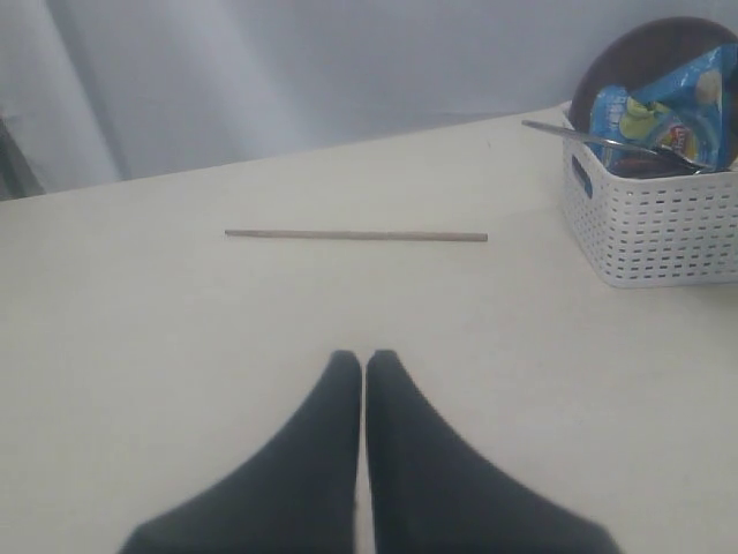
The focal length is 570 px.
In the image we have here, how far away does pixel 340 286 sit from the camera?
16.92 inches

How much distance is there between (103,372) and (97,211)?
0.806 feet

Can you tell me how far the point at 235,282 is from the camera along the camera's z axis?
0.451 metres

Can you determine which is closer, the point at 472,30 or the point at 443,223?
the point at 443,223

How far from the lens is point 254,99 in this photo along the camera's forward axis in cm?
67.8

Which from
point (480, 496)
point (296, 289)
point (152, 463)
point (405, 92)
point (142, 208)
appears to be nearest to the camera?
point (480, 496)

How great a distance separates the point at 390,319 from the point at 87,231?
1.079 ft

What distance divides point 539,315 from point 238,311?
0.703 feet

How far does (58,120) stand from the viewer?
658 millimetres

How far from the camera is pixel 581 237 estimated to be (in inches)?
16.70

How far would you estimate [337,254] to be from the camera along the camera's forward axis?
466mm

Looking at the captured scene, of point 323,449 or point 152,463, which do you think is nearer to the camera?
point 323,449

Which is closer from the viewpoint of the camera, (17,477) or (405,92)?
(17,477)

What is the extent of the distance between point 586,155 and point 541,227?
0.271ft

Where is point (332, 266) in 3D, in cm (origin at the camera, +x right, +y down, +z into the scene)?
(-2.7, 1.2, 45.3)

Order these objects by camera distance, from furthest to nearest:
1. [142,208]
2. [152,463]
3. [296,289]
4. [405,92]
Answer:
[405,92] > [142,208] > [296,289] > [152,463]

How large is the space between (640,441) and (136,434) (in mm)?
280

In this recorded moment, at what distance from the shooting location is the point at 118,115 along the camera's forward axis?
66.4 centimetres

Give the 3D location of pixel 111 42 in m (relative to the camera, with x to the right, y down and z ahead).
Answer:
(-0.276, -0.226, 0.619)

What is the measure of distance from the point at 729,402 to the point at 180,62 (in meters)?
0.600

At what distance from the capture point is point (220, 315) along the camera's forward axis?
419mm

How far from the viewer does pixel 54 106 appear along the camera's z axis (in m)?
0.649

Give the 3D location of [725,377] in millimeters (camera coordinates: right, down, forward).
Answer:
(201, 71, 321)
